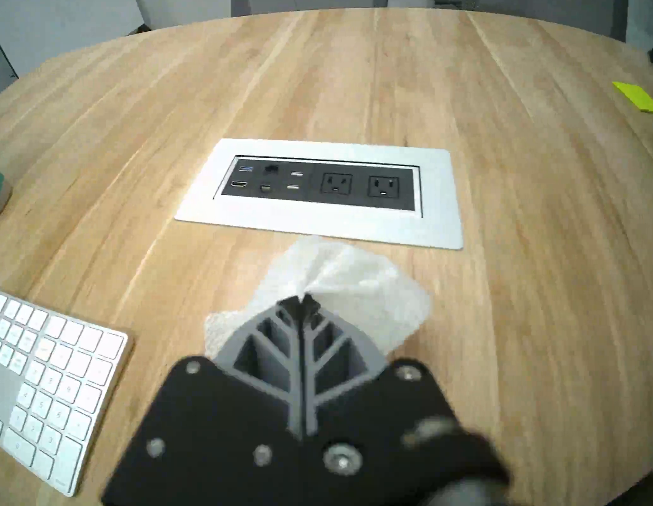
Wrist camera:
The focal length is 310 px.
**Depth-wise, the surface at (x=336, y=49) or the surface at (x=62, y=356): which comes first?**
The surface at (x=62, y=356).

**Looking at this photo, what's the depth of the surface at (x=78, y=393)?**
About 17.4 cm.

**Which of the two, the surface at (x=270, y=170) or the surface at (x=239, y=1), is further from the camera?**
The surface at (x=239, y=1).

**Between the surface at (x=196, y=489) and the surface at (x=283, y=173), which is further from where the shot was taken?**
The surface at (x=283, y=173).

**Distance, the surface at (x=78, y=393) to the surface at (x=336, y=49)?**
About 53.7 cm.

